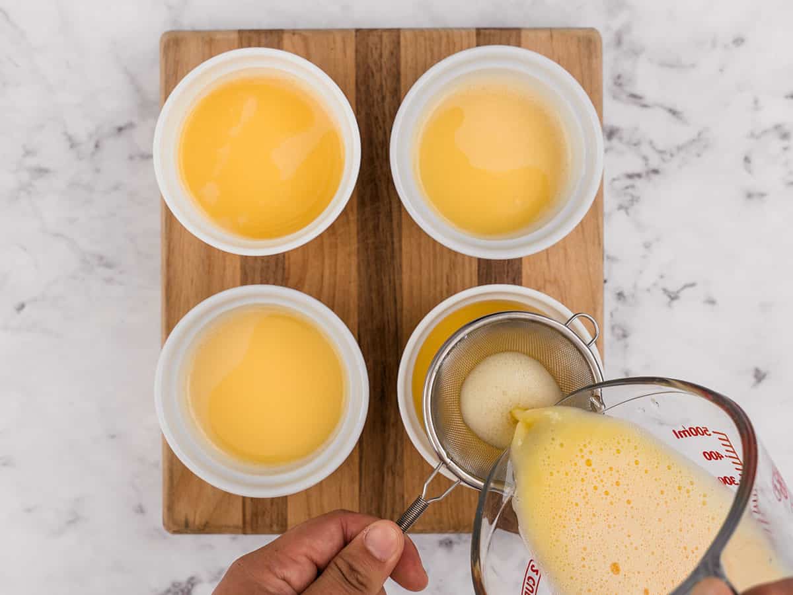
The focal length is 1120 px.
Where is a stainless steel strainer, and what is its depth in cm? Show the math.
Position in the image: (466, 357)
Endpoints: (396, 523), (579, 313)
Size in pixels = √((579 - 396)² + (523 - 313)²) = 279 px
Actual size ≈ 12.1 cm
Distance from the camera = focal length · actual size / size in pixels = 1120 · 12.1 / 279 = 48.6 cm
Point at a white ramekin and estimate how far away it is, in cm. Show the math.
Position in the image: (571, 123)
Endpoints: (396, 116), (601, 174)
Size in pixels = √((601 - 396)² + (174 - 116)²) = 213 px
Actual size ≈ 9.3 cm
Distance from the camera = focal length · actual size / size in pixels = 1120 · 9.3 / 213 = 48.9 cm
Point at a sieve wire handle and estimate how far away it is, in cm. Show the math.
Position in the image: (423, 502)
Endpoints: (400, 528), (443, 463)
Size in pixels = √((443 - 400)² + (528 - 463)²) = 78 px
Actual size ≈ 3.3 cm
Distance from the camera = focal length · actual size / size in pixels = 1120 · 3.3 / 78 = 47.4 cm
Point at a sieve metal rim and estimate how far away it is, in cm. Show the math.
Position in the image: (460, 337)
Endpoints: (425, 431), (581, 313)
Size in pixels = √((581 - 425)² + (431 - 313)²) = 196 px
Actual size ≈ 8.4 cm
Distance from the camera = focal length · actual size / size in pixels = 1120 · 8.4 / 196 = 48.0 cm
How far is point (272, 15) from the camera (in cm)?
53.5
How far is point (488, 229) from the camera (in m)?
0.50
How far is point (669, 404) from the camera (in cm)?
41.6
